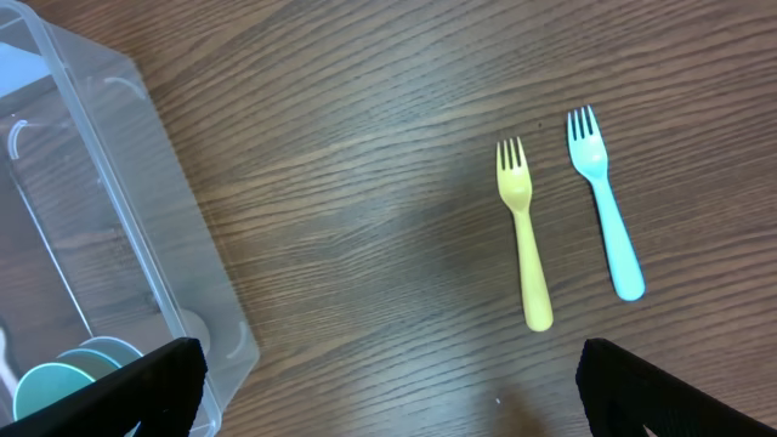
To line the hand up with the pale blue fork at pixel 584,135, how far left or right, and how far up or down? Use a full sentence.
Depth aside, aligning with the pale blue fork at pixel 584,135 needs a move of 15.1 centimetres to the right and 0.4 centimetres up.
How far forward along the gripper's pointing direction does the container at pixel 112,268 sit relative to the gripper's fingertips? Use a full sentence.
To be level with the container at pixel 112,268, the gripper must still advance 24.4 centimetres.
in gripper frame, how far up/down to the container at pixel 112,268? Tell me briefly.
Move the gripper 12.8 centimetres down.
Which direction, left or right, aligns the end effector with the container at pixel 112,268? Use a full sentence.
In the photo, the container at pixel 112,268 is found to the left of the gripper.
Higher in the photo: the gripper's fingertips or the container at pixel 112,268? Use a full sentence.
The container at pixel 112,268 is higher in the photo.
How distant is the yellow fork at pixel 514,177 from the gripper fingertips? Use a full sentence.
From the fingertips, the distance to the yellow fork at pixel 514,177 comes to 24.6 centimetres.
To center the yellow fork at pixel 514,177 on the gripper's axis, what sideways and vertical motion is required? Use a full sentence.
The gripper should go 10.0 centimetres to the right and 2.9 centimetres down.
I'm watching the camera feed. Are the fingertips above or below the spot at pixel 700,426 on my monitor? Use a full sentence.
The fingertips appear above the spot at pixel 700,426 in the image.
